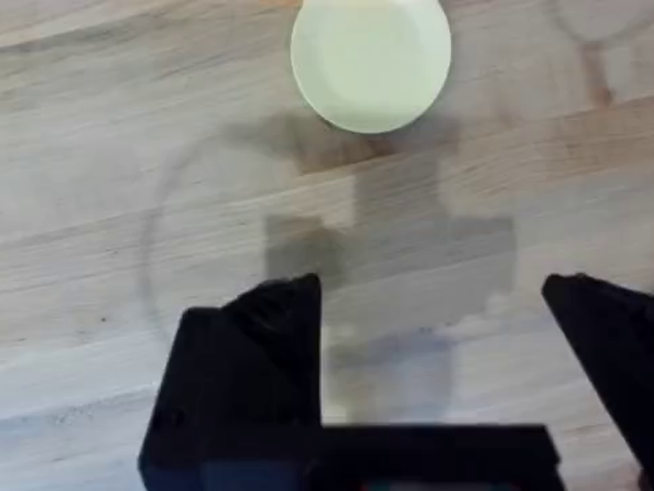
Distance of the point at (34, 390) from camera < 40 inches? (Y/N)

Y.

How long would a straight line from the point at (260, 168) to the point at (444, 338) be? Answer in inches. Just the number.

7.7

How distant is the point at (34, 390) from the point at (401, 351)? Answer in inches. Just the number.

11.7

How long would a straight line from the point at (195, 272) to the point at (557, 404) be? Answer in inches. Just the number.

12.1

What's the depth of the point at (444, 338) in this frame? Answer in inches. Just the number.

15.5

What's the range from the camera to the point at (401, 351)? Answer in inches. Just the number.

15.5

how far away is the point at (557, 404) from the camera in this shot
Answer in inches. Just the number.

15.8

